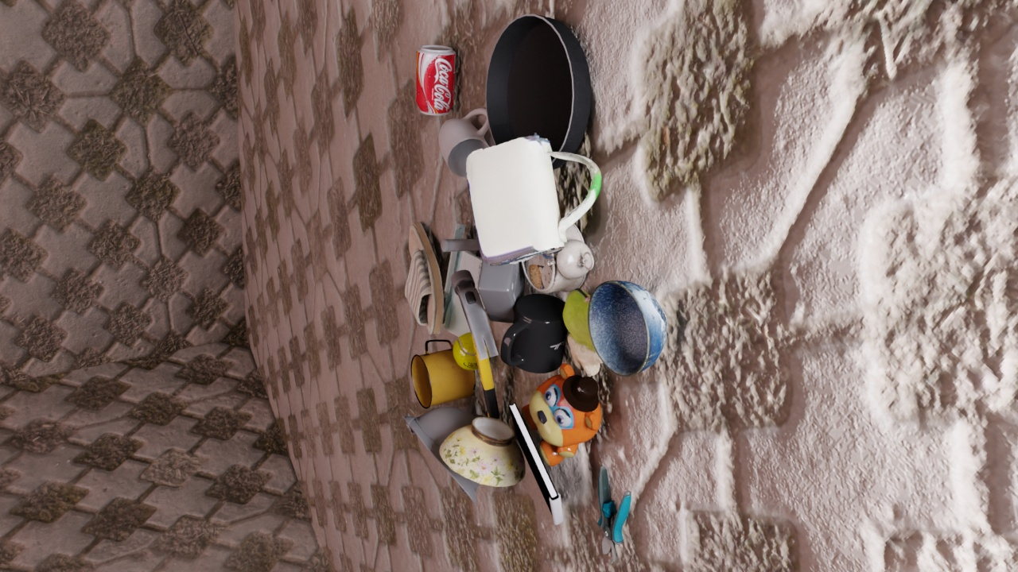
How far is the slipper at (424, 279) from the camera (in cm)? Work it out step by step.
Edges: (424, 225), (427, 332)
Physical size across the view ≈ 20.3 cm
Size in pixels = √((427 - 424)² + (332 - 225)²) = 107 px
Focal length ≈ 730 px
Distance = focal length × physical size / size in pixels = 730 × 20.3 / 107 = 138.5 cm
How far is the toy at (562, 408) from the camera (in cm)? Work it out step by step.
Edges: (539, 444), (598, 386)
Physical size across the view ≈ 11.5 cm
Size in pixels = √((598 - 539)² + (444 - 386)²) = 83 px
Distance = focal length × physical size / size in pixels = 730 × 11.5 / 83 = 101.1 cm
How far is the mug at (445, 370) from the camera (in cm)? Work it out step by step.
Edges: (428, 340), (428, 408)
Physical size across the view ≈ 12.8 cm
Size in pixels = 408 - 340 = 68 px
Distance = focal length × physical size / size in pixels = 730 × 12.8 / 68 = 137.4 cm
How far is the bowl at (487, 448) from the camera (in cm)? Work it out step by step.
Edges: (438, 451), (522, 452)
Physical size across the view ≈ 13.3 cm
Size in pixels = √((522 - 438)² + (452 - 451)²) = 84 px
Distance = focal length × physical size / size in pixels = 730 × 13.3 / 84 = 115.6 cm
